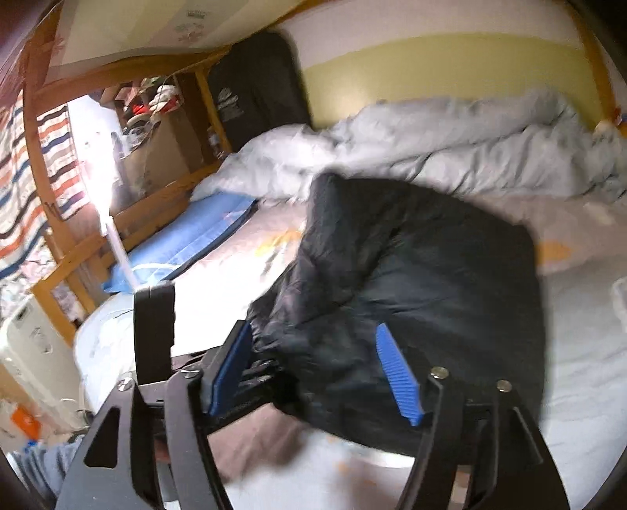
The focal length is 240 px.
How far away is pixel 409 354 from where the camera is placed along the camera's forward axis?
8.5 cm

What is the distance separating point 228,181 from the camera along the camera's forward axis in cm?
86.1

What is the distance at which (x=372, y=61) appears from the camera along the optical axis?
70.3cm

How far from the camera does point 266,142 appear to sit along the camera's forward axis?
31.89 inches

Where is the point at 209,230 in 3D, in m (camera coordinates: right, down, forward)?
(-0.337, -0.107, 0.744)

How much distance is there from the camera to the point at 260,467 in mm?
175

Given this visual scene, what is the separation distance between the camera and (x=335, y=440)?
184mm

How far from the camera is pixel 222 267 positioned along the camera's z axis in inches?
21.59

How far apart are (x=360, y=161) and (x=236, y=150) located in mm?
839

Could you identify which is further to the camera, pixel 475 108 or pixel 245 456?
pixel 475 108

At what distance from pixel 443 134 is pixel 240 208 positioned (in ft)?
2.37

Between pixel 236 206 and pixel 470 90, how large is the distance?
40.39 inches

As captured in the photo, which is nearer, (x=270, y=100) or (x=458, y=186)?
(x=458, y=186)

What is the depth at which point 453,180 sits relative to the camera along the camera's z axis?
1.670 ft

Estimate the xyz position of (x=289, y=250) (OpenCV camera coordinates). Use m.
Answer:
(-0.048, -0.025, 0.526)

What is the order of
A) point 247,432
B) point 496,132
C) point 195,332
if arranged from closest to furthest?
point 247,432 → point 195,332 → point 496,132

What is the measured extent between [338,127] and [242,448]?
827 mm
